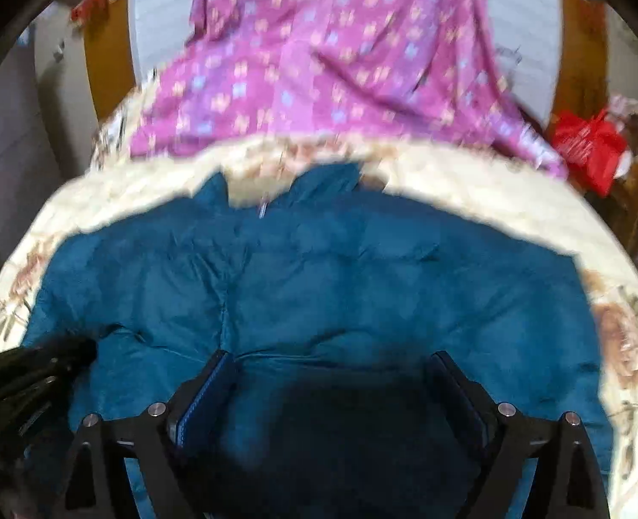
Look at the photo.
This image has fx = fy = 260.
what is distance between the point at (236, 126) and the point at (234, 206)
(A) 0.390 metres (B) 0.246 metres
A
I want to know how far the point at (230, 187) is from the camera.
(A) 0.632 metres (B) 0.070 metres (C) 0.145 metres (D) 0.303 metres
D
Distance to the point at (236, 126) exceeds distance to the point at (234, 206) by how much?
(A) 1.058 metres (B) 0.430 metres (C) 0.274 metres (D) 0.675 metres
C
